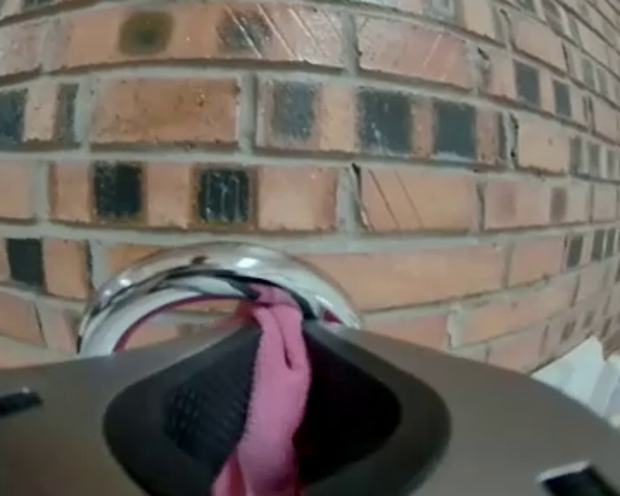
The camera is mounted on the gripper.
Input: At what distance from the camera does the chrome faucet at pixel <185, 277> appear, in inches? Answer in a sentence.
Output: Relative to the camera, the chrome faucet at pixel <185, 277> sits at a depth of 3.8 inches.
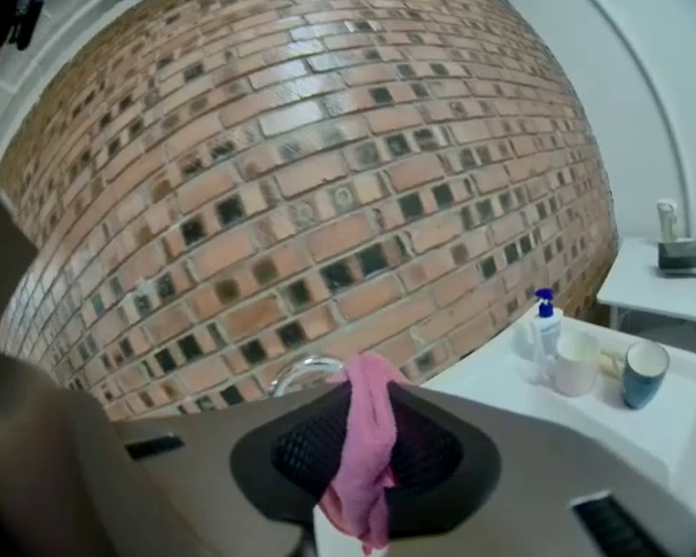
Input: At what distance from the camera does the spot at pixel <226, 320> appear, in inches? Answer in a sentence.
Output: Relative to the camera, the spot at pixel <226, 320> sits at a depth of 13.2 inches.
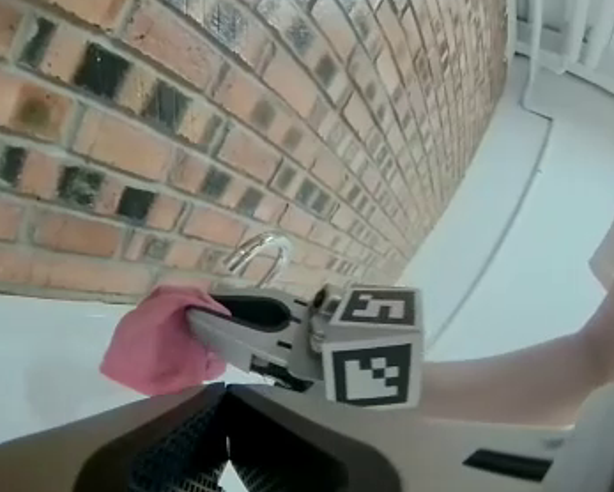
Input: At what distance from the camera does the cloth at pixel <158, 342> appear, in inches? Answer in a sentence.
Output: Relative to the camera, the cloth at pixel <158, 342> sits at a depth of 8.1 inches.
